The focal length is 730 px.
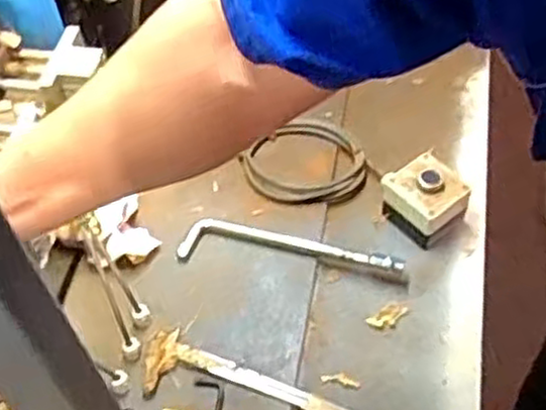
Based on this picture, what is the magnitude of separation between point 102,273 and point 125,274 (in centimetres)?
2.6

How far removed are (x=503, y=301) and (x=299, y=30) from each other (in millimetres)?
1205

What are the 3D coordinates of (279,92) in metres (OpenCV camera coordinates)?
(0.004, -0.069, 0.455)

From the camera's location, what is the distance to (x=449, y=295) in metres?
0.84

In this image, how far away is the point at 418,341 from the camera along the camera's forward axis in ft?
2.65

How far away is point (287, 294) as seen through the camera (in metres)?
0.83

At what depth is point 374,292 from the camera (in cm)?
83.9

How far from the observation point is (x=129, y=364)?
0.79 m

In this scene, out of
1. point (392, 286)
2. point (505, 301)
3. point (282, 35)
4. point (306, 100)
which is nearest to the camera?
point (282, 35)

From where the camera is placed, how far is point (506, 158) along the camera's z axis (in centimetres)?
152.0

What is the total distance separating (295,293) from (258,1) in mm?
478

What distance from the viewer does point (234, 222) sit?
88.7 centimetres

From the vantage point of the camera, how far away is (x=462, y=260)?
86.6 cm

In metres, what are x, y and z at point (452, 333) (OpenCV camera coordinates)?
(0.201, 0.144, 0.812)

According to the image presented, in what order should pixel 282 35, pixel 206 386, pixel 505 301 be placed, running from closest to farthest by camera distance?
pixel 282 35 → pixel 206 386 → pixel 505 301

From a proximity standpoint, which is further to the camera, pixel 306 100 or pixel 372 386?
pixel 372 386

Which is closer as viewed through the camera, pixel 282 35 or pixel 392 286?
pixel 282 35

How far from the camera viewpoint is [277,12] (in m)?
0.40

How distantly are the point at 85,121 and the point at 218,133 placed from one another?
0.09 m

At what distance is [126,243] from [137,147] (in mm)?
391

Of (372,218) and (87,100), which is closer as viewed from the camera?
(87,100)

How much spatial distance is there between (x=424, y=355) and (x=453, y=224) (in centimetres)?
17.3

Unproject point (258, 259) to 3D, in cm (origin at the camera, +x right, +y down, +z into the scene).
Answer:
(-1.7, 6.3, 86.1)
